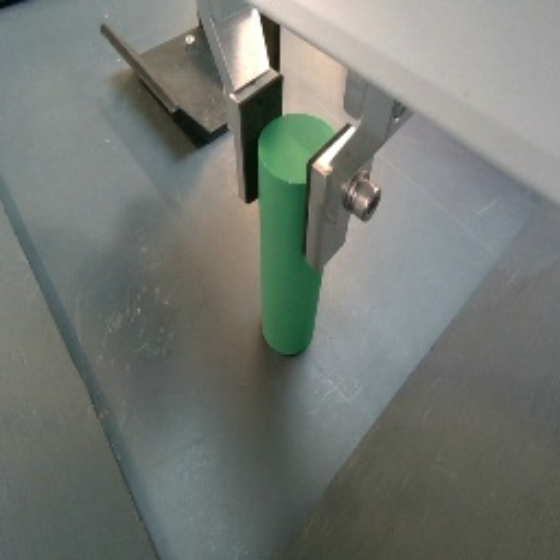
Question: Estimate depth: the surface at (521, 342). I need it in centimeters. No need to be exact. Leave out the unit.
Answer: 16

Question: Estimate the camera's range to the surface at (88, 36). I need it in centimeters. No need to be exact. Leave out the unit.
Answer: 36

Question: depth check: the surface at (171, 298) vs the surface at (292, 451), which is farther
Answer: surface at (171, 298)

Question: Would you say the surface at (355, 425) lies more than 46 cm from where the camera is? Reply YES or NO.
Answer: NO.

